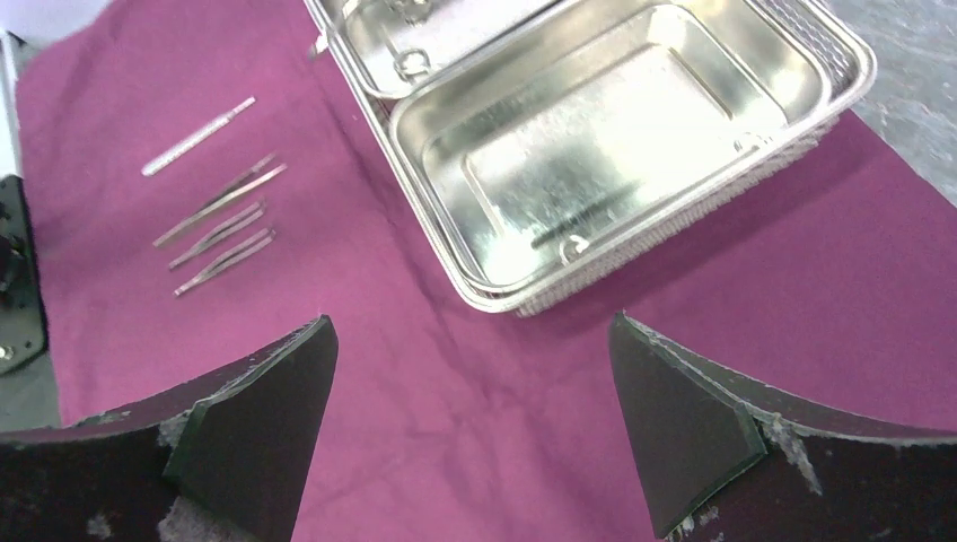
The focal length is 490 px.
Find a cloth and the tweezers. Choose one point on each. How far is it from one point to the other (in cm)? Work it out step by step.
Cloth: pixel (473, 451), depth: about 30.4 cm
Tweezers: pixel (264, 236), depth: about 39.0 cm
Offset across the image: about 21.9 cm
Depth offset = 39.0 - 30.4 = 8.6 cm
Distance = sqrt(offset across the image^2 + depth offset^2) = sqrt(21.9^2 + 8.6^2) = 23.5 cm
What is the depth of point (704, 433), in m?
0.09
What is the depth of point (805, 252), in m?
0.29
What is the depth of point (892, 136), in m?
0.30
